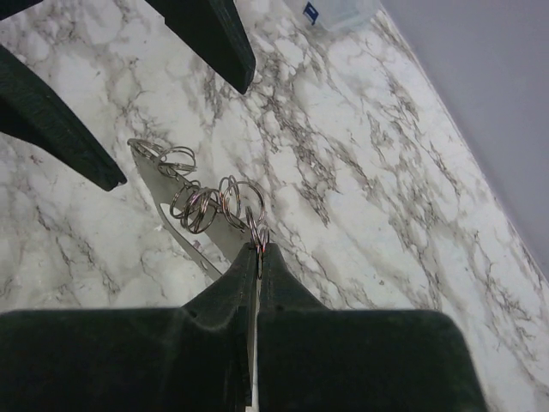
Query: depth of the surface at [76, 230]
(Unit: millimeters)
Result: 355
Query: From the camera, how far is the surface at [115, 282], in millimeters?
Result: 349
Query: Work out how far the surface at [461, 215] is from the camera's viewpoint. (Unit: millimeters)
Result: 528
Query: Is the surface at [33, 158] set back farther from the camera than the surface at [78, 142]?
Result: yep
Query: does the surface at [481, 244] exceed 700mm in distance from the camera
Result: nope
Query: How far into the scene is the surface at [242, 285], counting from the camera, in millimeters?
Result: 95
